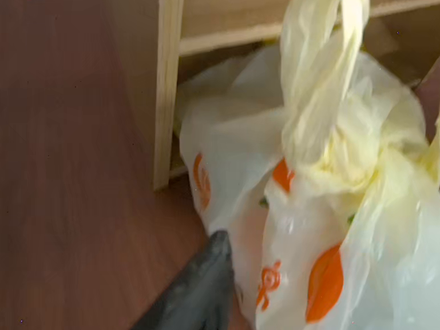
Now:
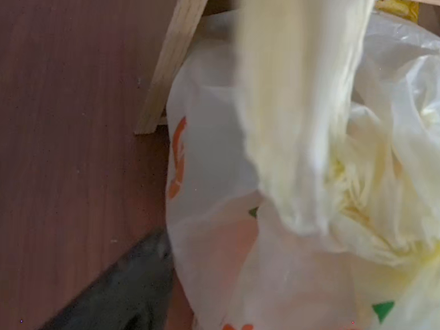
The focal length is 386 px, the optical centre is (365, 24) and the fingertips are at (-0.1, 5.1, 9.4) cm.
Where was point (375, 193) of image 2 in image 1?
[332, 154]
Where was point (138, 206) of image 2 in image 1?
[171, 238]
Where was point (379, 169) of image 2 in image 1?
[331, 140]
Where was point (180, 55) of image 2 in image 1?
[169, 120]
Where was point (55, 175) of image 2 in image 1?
[103, 239]
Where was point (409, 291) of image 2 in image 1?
[364, 202]
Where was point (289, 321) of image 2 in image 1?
[301, 250]
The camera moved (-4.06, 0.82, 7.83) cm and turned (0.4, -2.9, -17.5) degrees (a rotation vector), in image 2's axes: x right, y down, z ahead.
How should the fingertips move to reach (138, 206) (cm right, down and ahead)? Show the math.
Same point in image 1: (171, 238)
Lens distortion: small, but non-square pixels can throw off triangulation
Depth by eye ≈ 23.2 cm
Right of the camera ≈ -13.6 cm
Down from the camera ≈ 10.2 cm
Offset = (right, down, depth) - fingertips = (-13.6, 10.2, 23.2) - (-0.1, 5.1, 9.4) = (-13.5, 5.1, 13.8) cm
Would the fingertips close on that exact spot? no
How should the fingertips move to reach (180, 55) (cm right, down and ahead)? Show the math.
Same point in image 1: (169, 120)
Lens distortion: small
Corrected for the turn = (169, 120) rotated by (-0.4, 2.9, 17.5) degrees = (173, 61)
Shift in x = 173 - 180 = -7 px, too small to triangulate
Depth by eye ≈ 19.1 cm
Right of the camera = (x - centre x) · depth / focal length = (180 - 365) · 19.1 / 386 = -9.2 cm
Down from the camera = (y - centre y) · depth / focal length = (55 - 24) · 19.1 / 386 = 1.5 cm
Offset = (right, down, depth) - fingertips = (-9.2, 1.5, 19.1) - (-0.1, 5.1, 9.4) = (-9.1, -3.6, 9.7) cm
Would the fingertips close on that exact spot? no
